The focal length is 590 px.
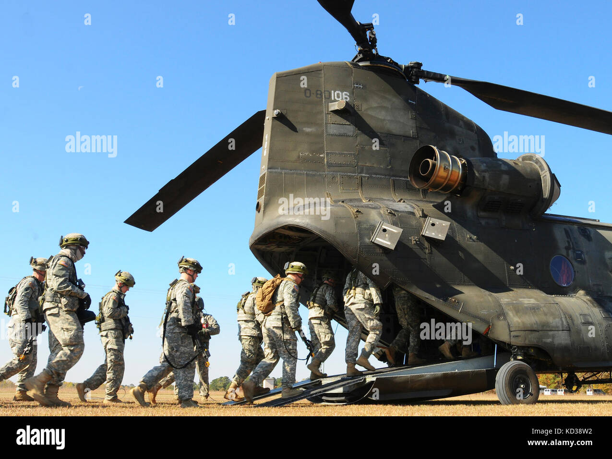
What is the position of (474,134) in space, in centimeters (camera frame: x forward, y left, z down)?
(1163, -334, -187)

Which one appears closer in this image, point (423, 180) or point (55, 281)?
point (55, 281)

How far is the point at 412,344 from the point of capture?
10.3 meters

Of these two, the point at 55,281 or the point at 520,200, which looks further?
the point at 520,200

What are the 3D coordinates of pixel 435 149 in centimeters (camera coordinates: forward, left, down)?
(968, -212, -132)

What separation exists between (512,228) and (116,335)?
7.36 meters

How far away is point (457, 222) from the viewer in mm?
10195

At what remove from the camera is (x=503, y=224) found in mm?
10627

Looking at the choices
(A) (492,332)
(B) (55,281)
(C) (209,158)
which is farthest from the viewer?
(C) (209,158)

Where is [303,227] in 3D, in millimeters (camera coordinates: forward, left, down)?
(9281, 38, -27)

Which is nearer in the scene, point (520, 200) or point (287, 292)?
point (287, 292)

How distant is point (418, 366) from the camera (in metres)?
9.14

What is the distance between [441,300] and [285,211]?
9.43 feet

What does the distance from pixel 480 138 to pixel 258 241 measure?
16.4ft

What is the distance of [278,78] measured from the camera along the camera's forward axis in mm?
10327

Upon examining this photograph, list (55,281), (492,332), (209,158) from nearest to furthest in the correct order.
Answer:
(55,281) < (492,332) < (209,158)

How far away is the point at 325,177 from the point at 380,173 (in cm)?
104

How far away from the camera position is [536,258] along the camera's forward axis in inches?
425

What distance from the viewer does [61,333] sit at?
7737 mm

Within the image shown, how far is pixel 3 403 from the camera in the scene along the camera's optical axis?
8807 millimetres

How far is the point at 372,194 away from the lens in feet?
33.7
